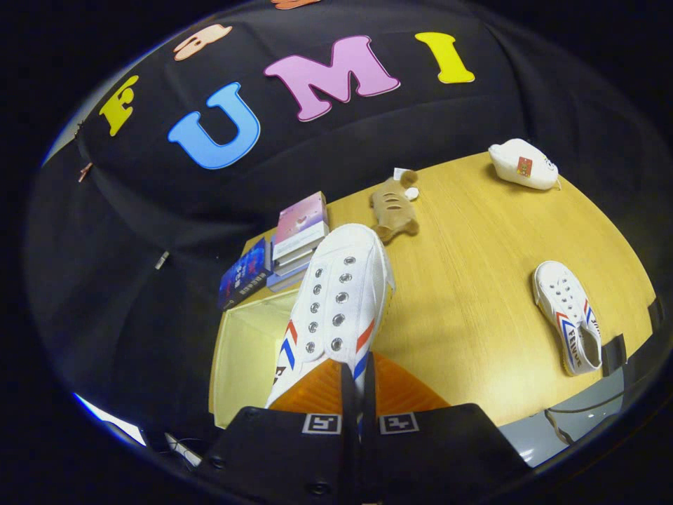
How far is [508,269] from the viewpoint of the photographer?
34.5cm

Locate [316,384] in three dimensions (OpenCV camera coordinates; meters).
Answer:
(-0.012, 0.076, 0.099)

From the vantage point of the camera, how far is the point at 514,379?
0.216 metres

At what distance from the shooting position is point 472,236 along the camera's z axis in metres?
0.440

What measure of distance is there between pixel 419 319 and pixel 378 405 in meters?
0.338

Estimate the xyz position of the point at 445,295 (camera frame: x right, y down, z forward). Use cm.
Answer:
(20.1, 9.1, 38.5)

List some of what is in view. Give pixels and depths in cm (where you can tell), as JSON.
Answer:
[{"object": "wooden table", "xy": [467, 280], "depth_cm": 38.1}, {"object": "storage box", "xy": [242, 350], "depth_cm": 36.0}, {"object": "white shoe", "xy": [337, 294]}, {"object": "plush toy", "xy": [395, 208], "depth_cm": 53.2}]

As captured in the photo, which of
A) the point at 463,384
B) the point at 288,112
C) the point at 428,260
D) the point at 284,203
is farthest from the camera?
the point at 284,203

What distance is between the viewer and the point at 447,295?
1.256ft

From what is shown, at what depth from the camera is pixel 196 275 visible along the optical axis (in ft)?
3.321

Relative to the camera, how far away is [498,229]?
413mm

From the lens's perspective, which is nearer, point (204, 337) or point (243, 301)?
point (243, 301)

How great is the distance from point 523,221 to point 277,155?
2.443ft

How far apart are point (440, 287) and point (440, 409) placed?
37.7cm

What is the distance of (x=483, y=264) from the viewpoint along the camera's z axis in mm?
383

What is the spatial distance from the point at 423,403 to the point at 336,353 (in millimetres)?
67

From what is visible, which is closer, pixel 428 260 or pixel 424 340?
pixel 424 340

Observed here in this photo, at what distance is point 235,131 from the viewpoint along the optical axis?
0.600 metres
